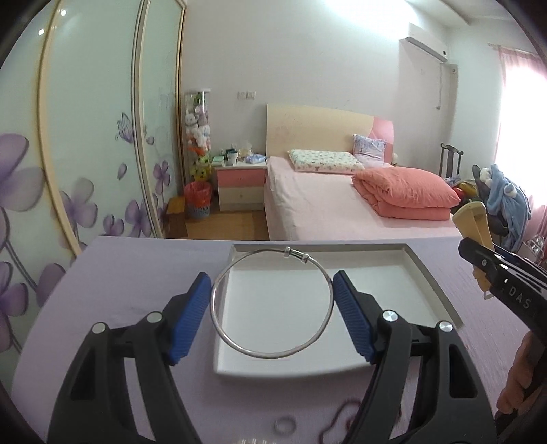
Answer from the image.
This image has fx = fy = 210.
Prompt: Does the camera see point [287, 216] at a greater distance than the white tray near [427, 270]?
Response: Yep

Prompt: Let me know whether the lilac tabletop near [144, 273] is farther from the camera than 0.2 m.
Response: Yep

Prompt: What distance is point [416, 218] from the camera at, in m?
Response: About 1.126 m

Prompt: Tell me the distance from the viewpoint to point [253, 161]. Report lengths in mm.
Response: About 1861 mm

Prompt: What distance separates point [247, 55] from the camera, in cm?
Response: About 156.0 cm

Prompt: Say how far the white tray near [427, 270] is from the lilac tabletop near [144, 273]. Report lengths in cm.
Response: About 47.7 cm

